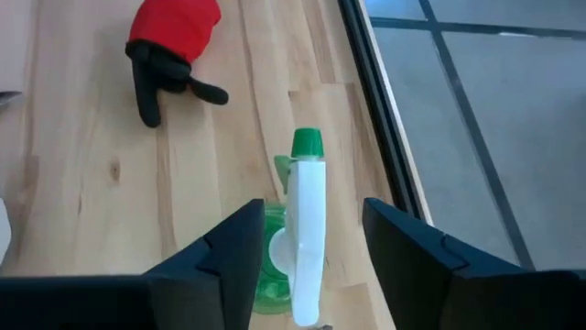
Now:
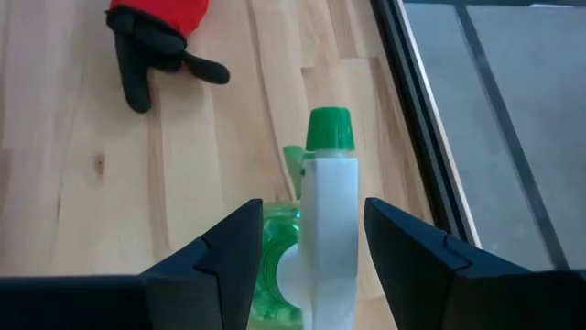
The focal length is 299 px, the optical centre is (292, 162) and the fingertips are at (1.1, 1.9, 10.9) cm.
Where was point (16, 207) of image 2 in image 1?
[43, 207]
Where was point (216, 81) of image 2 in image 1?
[216, 102]
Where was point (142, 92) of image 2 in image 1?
[154, 110]
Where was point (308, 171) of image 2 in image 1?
[292, 173]
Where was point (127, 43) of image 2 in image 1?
[142, 69]
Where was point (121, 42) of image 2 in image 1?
[137, 69]
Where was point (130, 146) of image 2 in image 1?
[142, 156]
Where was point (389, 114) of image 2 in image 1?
[362, 131]
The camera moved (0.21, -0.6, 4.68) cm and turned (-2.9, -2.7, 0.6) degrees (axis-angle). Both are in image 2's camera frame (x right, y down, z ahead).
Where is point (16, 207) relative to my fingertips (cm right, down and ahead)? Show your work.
Same point in image 1: (43, 207)
Lens distortion: small
Corrected for the turn = (43, 207) rotated by (2.9, 2.7, -0.6) degrees = (68, 193)
Disparity in x = 68 − 16 = 52 px
Pixels from centre = 68 − 292 = -224 px
Depth = (focal length × move right − pixels from centre × move ahead) / disparity = (299 × 0.21 − (-224) × 4.68) / 52 = (62.79 − (-1048.32)) / 52 = 1111.11 / 52 = 21.4 cm
Right of the camera ≈ -20.1 cm
Down from the camera ≈ 3.3 cm
From the fingertips = (right, down, depth) − fingertips = (-20.1, 3.3, 21.4) − (1.1, 1.9, 10.9) = (-21.2, 1.4, 10.5) cm
If I closed now, would that point be between the fingertips? no
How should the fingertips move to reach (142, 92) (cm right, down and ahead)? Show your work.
Same point in image 1: (154, 110)
Lens distortion: small
Corrected for the turn = (154, 110) rotated by (2.9, 2.7, -0.6) degrees = (169, 97)
Disparity in x = 169 − 142 = 27 px
Pixels from centre = 169 − 292 = -123 px
Depth = (focal length × move right − pixels from centre × move ahead) / disparity = (299 × 0.21 − (-123) × 4.68) / 27 = (62.79 − (-575.64)) / 27 = 638.43 / 27 = 23.6 cm
Right of the camera = (x − centre x) × depth / focal length = (142 − 292) × 23.6 / 299 = -11.8 cm
Down from the camera = (y − centre y) × depth / focal length = (92 − 162) × 23.6 / 299 = -5.5 cm
From the fingertips = (right, down, depth) − fingertips = (-11.8, -5.5, 23.6) − (1.1, 1.9, 10.9) = (-12.9, -7.4, 12.7) cm
If I closed now, would that point be between the fingertips? no
